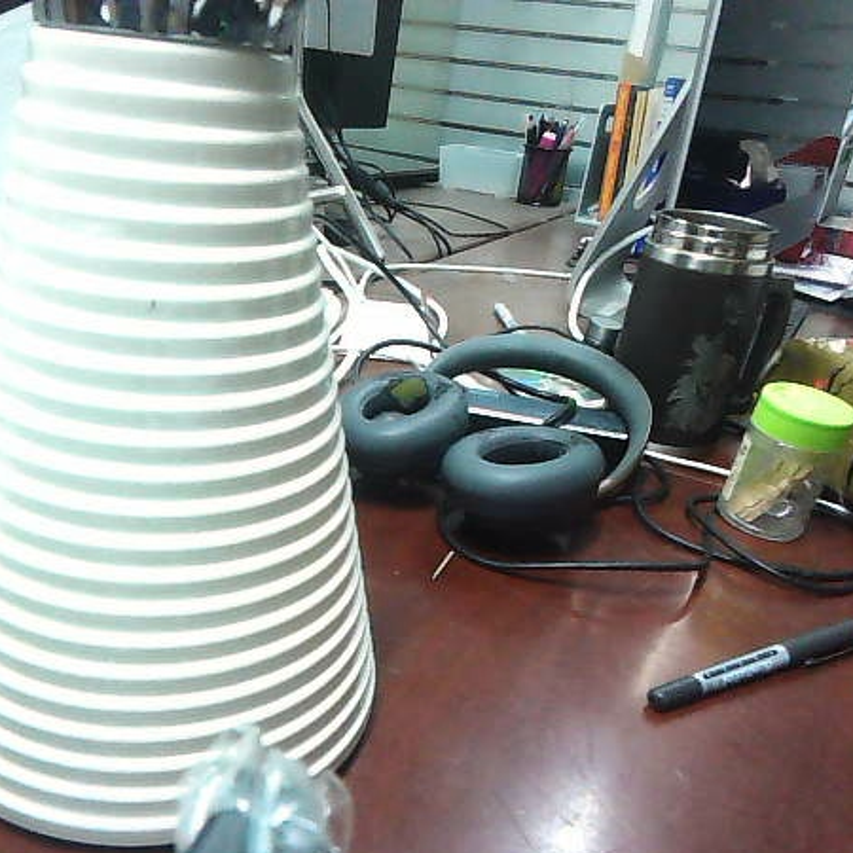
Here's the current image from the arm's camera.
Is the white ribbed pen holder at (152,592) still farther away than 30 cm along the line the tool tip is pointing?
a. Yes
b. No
b
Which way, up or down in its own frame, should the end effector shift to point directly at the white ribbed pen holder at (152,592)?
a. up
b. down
b
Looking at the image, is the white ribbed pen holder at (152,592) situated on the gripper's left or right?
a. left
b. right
a
